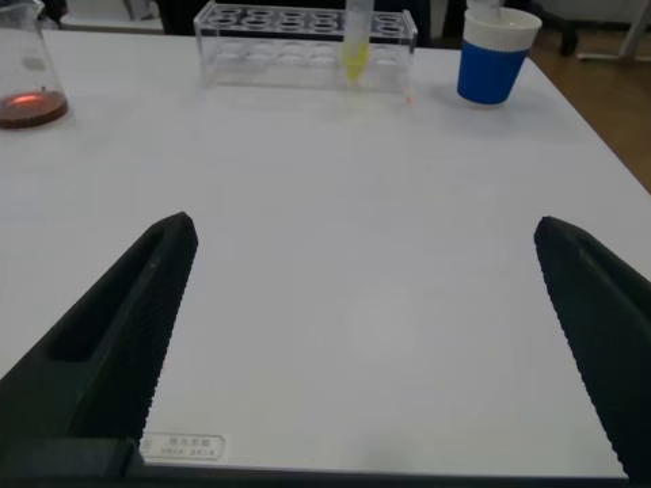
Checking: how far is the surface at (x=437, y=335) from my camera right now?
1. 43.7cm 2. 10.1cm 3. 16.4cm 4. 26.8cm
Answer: 4.
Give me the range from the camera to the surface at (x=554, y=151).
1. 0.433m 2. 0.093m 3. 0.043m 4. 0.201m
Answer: 1.
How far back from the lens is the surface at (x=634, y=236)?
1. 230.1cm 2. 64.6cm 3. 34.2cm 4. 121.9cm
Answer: 3.
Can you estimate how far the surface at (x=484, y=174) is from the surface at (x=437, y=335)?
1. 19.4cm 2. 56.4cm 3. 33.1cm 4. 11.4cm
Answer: 1.
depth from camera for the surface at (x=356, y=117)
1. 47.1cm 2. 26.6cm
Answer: 1.
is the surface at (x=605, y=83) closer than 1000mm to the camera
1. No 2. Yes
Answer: 1.
